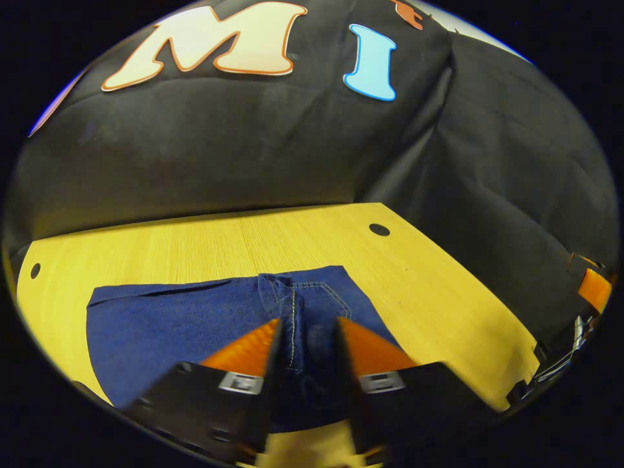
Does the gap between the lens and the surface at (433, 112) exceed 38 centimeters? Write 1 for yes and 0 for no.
1
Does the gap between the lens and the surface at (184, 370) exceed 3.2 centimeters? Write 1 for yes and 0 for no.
1
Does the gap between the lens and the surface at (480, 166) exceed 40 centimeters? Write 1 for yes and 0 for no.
1
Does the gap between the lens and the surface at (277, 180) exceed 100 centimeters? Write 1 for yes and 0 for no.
0
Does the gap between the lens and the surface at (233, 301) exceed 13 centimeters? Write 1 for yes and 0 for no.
1
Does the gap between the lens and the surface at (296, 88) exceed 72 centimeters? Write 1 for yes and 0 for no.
0
